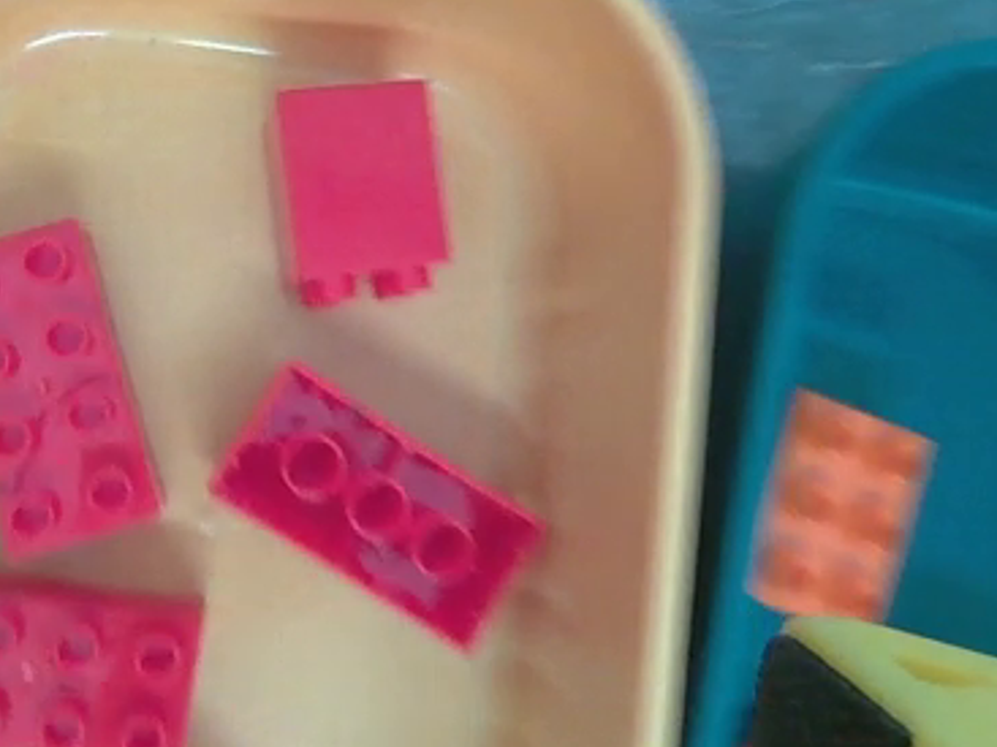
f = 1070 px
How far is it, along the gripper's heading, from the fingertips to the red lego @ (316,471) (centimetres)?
11.0 centimetres forward.
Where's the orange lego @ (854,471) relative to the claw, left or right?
That's right.
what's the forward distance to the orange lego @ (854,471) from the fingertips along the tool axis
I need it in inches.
Approximately 5.0 inches.
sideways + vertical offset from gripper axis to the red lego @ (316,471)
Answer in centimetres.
The gripper should go 0.9 centimetres left and 6.0 centimetres down.
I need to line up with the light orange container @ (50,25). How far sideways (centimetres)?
6.9 centimetres left.
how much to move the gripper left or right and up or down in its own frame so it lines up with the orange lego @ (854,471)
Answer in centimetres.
Go 11.0 centimetres right and 7.1 centimetres down.
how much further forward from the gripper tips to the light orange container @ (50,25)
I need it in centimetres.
Still 16.3 centimetres.
